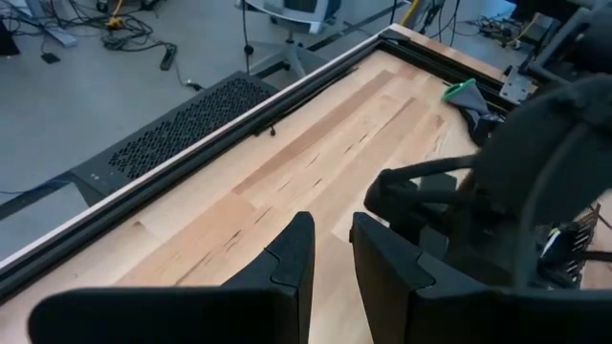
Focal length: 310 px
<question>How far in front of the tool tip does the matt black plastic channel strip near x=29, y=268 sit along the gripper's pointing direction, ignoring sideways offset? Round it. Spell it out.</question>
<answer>Fourteen centimetres.</answer>
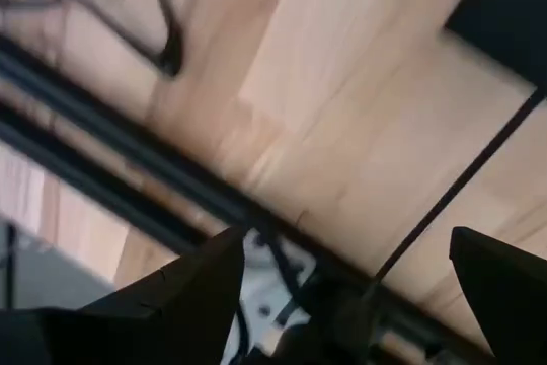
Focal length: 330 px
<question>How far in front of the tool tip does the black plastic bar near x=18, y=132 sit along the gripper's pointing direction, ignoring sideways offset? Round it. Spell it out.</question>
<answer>Fourteen centimetres.</answer>
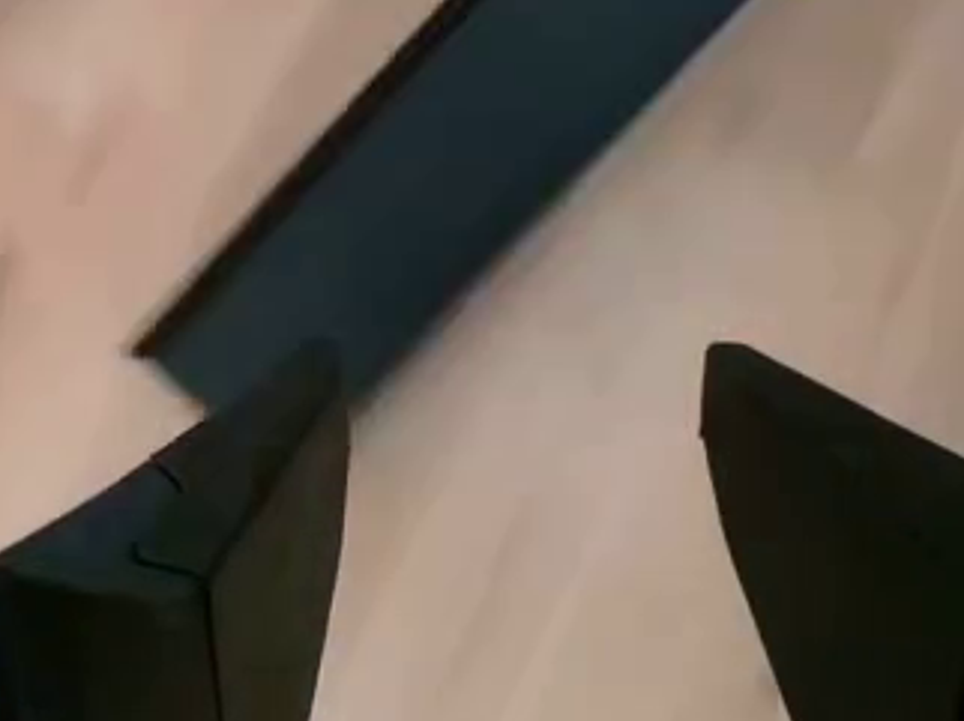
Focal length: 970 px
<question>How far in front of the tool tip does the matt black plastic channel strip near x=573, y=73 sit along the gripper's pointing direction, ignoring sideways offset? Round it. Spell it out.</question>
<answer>Sixteen centimetres.</answer>
